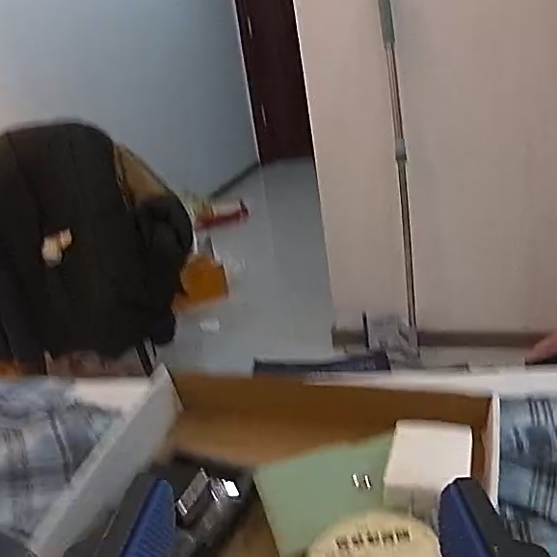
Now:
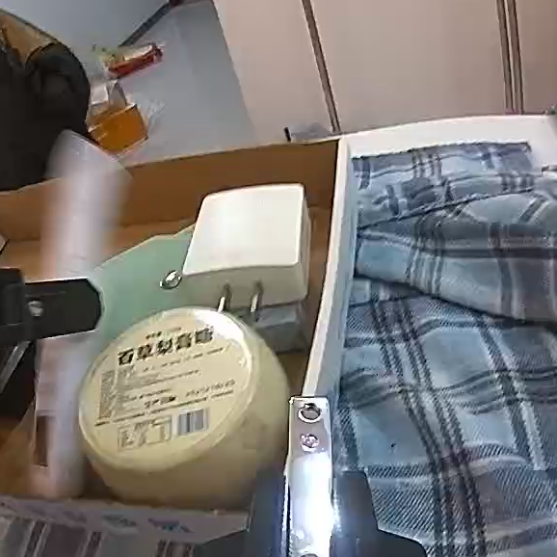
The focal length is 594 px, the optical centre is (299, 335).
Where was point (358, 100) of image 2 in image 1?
[436, 298]
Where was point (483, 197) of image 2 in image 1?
out of view
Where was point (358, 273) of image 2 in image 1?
[498, 497]
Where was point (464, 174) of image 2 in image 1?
out of view
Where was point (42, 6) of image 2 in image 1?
[146, 141]
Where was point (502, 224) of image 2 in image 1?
out of view
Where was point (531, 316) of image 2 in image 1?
out of view
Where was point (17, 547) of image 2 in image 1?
out of view
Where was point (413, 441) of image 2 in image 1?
out of view
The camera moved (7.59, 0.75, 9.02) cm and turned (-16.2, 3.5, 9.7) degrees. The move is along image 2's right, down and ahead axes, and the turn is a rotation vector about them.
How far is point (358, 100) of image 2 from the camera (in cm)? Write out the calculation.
Same point in image 1: (436, 298)
Lens distortion: too large to triangulate
Depth ≈ 158.5 cm
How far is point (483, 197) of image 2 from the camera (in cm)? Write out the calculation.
Same point in image 1: out of view, so can't triangulate
Depth ≈ 26.5 cm
